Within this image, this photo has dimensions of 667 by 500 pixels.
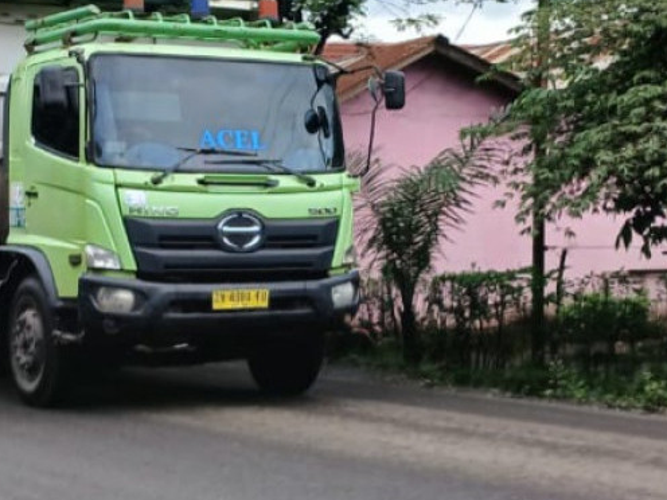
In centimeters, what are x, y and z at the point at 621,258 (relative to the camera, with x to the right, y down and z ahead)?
(445, 14, 2074)

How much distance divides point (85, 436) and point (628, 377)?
4.98 meters

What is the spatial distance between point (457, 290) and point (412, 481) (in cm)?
599

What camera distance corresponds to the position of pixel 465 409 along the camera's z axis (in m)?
10.7

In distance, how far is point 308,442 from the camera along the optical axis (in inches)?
347

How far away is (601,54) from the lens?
12.5 m

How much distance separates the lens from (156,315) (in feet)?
31.4

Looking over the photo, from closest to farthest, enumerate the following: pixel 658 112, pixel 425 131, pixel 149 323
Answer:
pixel 149 323 < pixel 658 112 < pixel 425 131

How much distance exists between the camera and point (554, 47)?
41.5 feet

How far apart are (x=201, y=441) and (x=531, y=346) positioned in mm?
4895

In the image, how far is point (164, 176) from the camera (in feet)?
31.8

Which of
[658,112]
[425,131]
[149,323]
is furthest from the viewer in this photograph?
[425,131]

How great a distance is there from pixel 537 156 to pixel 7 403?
16.9 ft

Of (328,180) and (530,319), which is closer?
(328,180)

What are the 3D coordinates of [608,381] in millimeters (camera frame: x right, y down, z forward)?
(2378, 1134, 11643)

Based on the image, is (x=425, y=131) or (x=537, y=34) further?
(x=425, y=131)

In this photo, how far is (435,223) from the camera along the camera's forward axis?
1333 centimetres

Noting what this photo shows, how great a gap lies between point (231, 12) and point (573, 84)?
319 centimetres

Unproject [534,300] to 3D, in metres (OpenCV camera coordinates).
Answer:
(1.92, 0.48, 12.86)

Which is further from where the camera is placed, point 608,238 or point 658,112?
point 608,238

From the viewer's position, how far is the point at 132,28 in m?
10.3

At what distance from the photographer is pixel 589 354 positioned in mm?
12362

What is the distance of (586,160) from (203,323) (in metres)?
3.85
